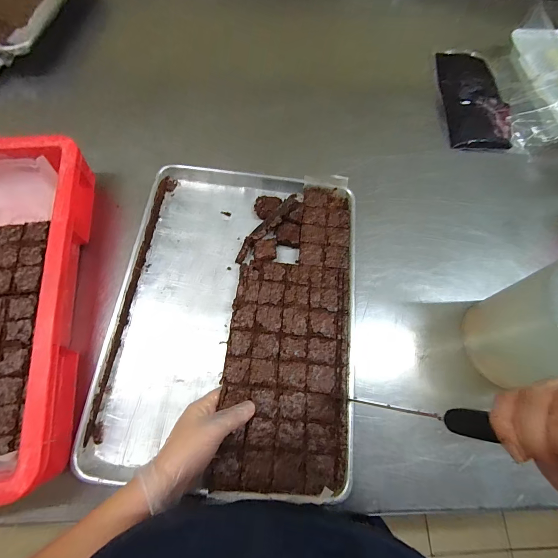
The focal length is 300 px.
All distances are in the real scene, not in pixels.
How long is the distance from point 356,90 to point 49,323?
678 millimetres

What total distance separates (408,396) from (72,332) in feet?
1.509

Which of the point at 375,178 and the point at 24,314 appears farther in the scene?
the point at 375,178

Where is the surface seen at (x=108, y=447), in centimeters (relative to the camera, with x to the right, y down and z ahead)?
(-20.5, 20.2, 36.6)

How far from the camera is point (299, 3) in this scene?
732 mm

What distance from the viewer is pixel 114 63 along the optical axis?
608 mm

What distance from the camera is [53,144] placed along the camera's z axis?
439 millimetres

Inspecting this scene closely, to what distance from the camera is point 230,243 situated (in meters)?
0.477

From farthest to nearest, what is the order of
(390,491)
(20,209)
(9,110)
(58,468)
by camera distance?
(9,110), (20,209), (390,491), (58,468)

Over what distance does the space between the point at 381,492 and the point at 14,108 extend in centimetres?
87.6

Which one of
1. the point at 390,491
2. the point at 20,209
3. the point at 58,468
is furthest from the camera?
the point at 20,209

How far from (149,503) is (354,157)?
584 mm

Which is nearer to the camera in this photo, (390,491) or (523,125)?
(390,491)

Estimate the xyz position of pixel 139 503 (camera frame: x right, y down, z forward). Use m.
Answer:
(-0.127, 0.204, 0.277)

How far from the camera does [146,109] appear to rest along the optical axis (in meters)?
0.584

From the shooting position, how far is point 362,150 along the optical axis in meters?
0.575

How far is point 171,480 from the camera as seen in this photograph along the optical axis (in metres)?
0.290

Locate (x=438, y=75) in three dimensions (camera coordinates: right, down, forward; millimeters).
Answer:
(340, -435, 650)

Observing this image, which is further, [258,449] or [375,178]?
[375,178]

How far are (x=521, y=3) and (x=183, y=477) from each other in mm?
1005

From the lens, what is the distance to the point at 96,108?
1.895ft

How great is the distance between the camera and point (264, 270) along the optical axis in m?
0.443

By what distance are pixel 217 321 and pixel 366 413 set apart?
235 mm
